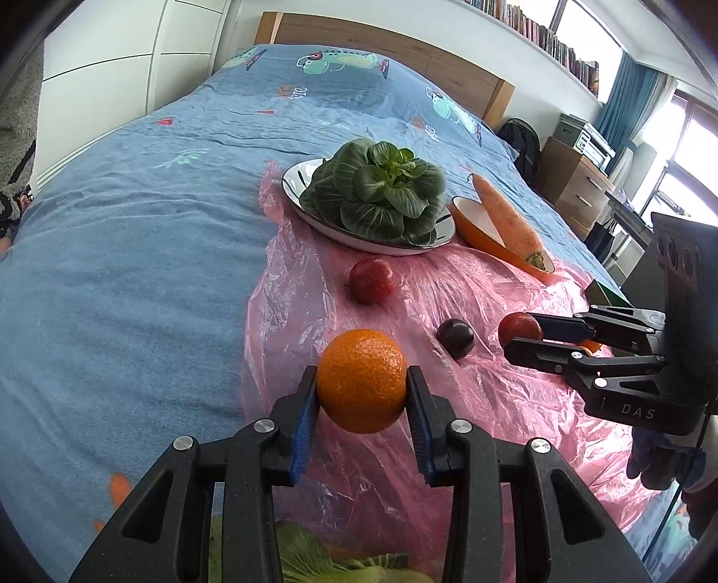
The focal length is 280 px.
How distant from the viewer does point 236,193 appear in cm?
22.7

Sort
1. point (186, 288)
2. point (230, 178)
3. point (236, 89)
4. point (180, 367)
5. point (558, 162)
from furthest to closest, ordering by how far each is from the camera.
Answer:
point (558, 162) → point (236, 89) → point (230, 178) → point (186, 288) → point (180, 367)

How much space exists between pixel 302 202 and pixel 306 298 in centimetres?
10.1

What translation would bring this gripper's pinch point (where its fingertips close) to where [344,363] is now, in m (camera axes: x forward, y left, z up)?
(-0.031, 0.005, 0.013)

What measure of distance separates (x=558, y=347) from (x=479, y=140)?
4.135 ft

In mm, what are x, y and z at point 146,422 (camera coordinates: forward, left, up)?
(93, 102, -57)

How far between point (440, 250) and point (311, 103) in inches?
30.06

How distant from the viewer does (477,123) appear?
1.035 metres

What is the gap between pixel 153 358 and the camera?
0.114m

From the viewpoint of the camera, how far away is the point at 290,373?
128mm

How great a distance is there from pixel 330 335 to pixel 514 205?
61.4 centimetres

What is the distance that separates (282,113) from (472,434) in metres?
0.699

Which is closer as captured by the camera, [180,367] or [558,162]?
[180,367]

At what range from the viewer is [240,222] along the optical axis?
0.652 ft

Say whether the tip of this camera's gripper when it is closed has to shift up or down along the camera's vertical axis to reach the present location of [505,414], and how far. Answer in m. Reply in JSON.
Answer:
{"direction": "down", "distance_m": 0.036}

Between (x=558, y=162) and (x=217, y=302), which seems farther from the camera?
(x=558, y=162)

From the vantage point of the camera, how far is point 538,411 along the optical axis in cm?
15.8

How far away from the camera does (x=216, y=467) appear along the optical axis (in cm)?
6.0

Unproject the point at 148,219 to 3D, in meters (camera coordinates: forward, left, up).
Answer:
(0.172, 0.177, 0.070)

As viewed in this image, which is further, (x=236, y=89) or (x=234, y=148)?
(x=236, y=89)

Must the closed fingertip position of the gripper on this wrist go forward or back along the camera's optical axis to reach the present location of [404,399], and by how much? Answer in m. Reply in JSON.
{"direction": "back", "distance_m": 0.026}

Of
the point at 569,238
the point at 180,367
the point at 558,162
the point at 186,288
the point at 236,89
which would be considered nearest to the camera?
the point at 180,367

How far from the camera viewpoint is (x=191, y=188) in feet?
0.713

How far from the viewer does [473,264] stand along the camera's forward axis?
252 mm

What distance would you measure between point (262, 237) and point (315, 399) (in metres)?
0.137

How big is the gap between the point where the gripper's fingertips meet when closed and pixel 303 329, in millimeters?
42

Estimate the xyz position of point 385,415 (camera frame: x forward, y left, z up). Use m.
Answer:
(0.097, -0.009, -0.042)
